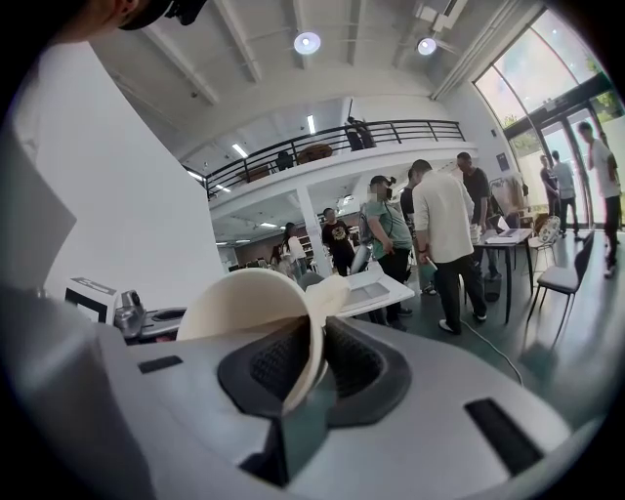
Query: Distance of pixel <381, 155> from the lens? Give it in metres. No need to be exact. Answer in JSON.
Result: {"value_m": 2.8}
Query: Distance of pixel <392, 139> from the lens? Give it in metres. No need to be exact. Answer in JSON.
Result: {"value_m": 3.0}
Query: Distance of pixel <402, 261> from the lens? Give it in metres. No need to be exact. Answer in JSON.
Result: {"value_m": 1.4}
Query: Distance of pixel <302, 158> from the lens? Give it in metres. No need to be exact. Answer in JSON.
Result: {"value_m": 3.4}
Query: Distance of pixel <249, 201> from the lens? Give it in metres. No need to be exact. Answer in JSON.
Result: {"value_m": 3.2}
